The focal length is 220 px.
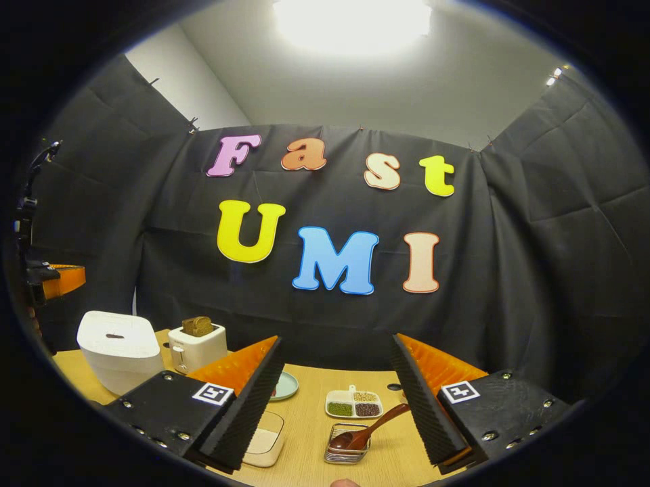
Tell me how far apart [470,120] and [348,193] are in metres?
2.056

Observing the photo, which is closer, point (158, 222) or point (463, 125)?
point (158, 222)

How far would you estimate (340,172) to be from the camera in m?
1.025

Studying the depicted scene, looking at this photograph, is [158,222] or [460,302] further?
[158,222]

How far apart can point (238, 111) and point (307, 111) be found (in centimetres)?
92.4

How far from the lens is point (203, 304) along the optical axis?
886mm

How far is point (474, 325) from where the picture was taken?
0.694 m

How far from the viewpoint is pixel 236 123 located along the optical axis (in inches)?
88.46

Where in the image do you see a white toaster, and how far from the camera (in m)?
(196,345), 0.483 m

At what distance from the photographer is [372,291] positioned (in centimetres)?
86.9

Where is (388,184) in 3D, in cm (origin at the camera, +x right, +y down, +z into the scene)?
(30.5, -32.6, 99.6)

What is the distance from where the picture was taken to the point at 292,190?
1.006 m

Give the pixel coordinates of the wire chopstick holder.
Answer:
[345,454]

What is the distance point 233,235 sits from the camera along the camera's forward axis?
0.950m

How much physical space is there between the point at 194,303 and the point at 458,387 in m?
1.110

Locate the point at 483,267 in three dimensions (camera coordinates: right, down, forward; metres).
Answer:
(0.704, 0.119, 0.776)

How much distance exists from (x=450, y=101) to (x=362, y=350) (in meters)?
2.568

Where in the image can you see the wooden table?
(308,419)

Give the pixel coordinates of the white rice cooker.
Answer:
(118, 348)

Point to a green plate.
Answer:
(286, 385)

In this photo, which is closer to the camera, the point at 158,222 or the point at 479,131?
the point at 158,222

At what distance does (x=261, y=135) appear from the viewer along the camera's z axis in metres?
1.081
